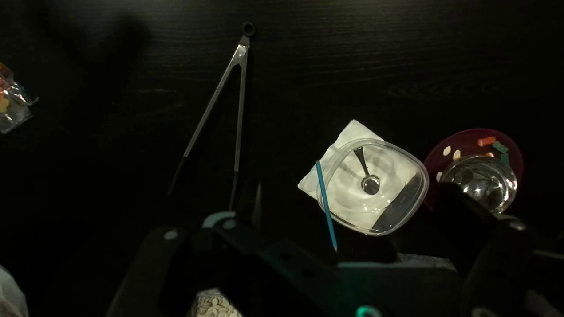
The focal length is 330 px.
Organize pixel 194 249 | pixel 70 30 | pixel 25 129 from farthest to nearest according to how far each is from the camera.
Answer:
pixel 25 129
pixel 70 30
pixel 194 249

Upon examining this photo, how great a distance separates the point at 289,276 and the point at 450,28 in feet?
1.833

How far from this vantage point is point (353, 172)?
60.6 cm

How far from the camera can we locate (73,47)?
53.0cm

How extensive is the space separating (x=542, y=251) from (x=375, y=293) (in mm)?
68

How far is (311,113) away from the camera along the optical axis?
56.8 cm

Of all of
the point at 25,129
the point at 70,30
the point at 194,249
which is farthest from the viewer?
the point at 25,129

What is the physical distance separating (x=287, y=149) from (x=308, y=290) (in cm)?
51.7

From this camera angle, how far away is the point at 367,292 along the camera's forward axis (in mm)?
77

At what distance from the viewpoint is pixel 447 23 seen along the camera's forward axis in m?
0.512

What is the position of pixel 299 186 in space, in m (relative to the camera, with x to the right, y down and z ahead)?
(0.033, 0.054, 0.620)

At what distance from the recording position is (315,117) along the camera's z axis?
0.570 m

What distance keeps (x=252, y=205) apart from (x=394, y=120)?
494mm

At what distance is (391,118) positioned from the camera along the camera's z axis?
0.570 m

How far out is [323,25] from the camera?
1.689 feet

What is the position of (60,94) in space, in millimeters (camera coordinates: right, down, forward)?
(-377, -109, 557)

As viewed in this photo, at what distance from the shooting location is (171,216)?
2.115 ft

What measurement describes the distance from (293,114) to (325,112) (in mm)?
56

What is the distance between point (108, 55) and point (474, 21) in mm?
587

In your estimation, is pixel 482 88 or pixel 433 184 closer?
pixel 482 88

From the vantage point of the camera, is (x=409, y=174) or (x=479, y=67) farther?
(x=409, y=174)

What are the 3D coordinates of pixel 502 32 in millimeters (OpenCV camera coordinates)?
(350, -201, 515)

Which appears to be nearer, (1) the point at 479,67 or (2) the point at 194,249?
(2) the point at 194,249
